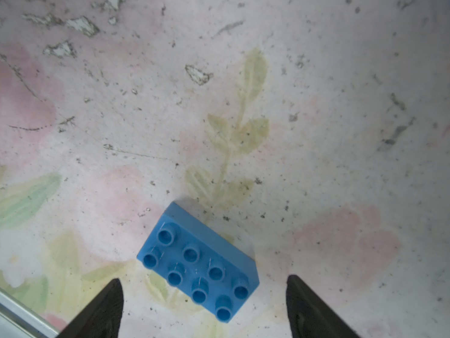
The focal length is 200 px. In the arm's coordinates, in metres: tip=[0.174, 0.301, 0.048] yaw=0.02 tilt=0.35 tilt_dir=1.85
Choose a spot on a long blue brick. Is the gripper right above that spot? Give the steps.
Long blue brick: at (199, 263)
Going straight down, the gripper lands at: (205, 272)
Error right in the picture ≈ -0.004 m
Error up in the picture ≈ 0.003 m
Picture right, in the arm's axes = (cos(yaw), sin(yaw)) = (cos(0.02), sin(0.02)) = (1.000, 0.020)
Picture up, in the arm's axes = (-sin(yaw), cos(yaw)) = (-0.020, 1.000)
Move = error right × picture right + error up × picture up = -0.004 × (1.000, 0.020) + 0.003 × (-0.020, 1.000) = (-0.004, 0.003) m
Goal = tip + move = (0.174, 0.301) + (-0.004, 0.003) = (0.170, 0.304) m
Distance to move = √((-0.004)² + 0.003²) = 0.005 m
Lined up (within 0.02 m)? 0.005 < 0.02, so yes
